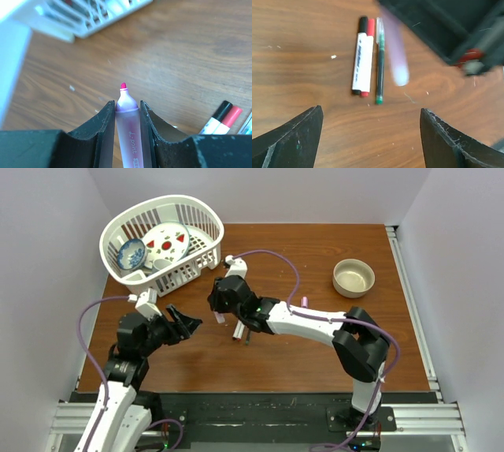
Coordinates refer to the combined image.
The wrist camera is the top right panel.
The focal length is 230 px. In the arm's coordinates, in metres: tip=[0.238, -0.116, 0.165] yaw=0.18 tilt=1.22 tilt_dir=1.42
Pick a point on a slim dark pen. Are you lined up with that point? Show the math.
Slim dark pen: pixel (379, 63)
Going straight down, the gripper lands at: (283, 120)
Error right in the image ~ 0.138 m
Error up in the image ~ 0.095 m
Image right, in the arm's axes = (cos(yaw), sin(yaw)) = (cos(0.18), sin(0.18)) = (0.984, 0.179)
Image up, in the arm's axes = (-sin(yaw), cos(yaw)) = (-0.179, 0.984)
Move = error right * image right + error up * image up = 0.138 * (0.984, 0.179) + 0.095 * (-0.179, 0.984) = (0.119, 0.118) m
Goal = tip + move = (0.238, -0.116) + (0.119, 0.118) = (0.357, 0.002) m
Distance to move = sqrt(0.119**2 + 0.118**2) = 0.168 m
Lined up (within 0.02 m)? 0.168 >= 0.02, so no
